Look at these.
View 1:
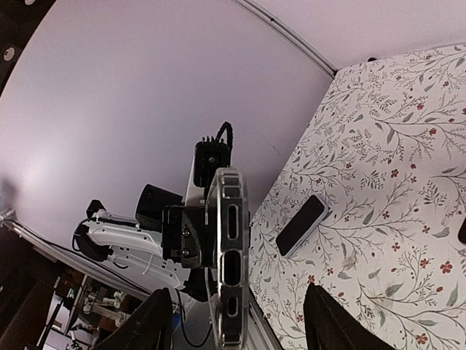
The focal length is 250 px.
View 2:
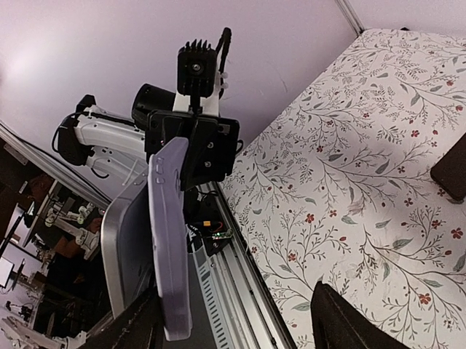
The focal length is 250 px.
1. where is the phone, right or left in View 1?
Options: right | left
right
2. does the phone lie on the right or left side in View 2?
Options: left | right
right
